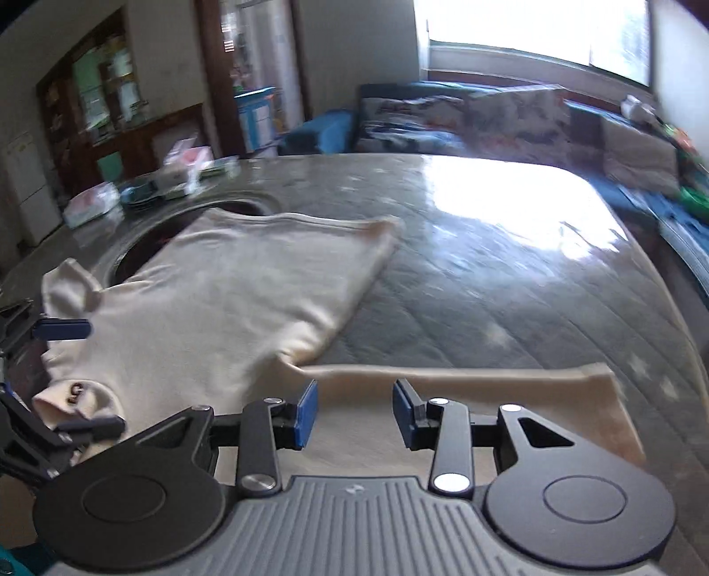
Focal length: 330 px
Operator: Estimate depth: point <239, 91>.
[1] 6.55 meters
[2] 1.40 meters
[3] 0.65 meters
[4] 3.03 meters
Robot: 4
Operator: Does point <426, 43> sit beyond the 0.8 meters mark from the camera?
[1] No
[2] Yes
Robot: 2
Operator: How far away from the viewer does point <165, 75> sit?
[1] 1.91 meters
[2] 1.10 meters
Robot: 1
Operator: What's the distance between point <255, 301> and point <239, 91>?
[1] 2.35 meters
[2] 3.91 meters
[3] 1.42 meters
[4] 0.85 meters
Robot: 2
